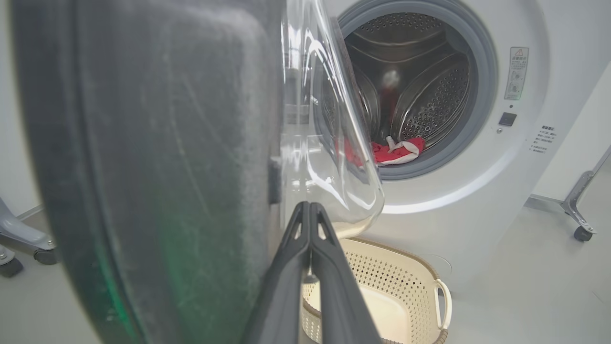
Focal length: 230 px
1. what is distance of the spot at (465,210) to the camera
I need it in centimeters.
Around 41.8cm.
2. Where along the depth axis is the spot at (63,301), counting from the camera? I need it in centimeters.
That's 45.2cm.
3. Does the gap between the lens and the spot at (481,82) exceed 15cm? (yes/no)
Yes.
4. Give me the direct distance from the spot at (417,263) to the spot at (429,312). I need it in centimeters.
Roughly 8.7cm in a straight line.
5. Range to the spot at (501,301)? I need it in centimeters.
54.1cm.
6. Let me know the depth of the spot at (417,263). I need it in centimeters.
46.6cm, roughly.
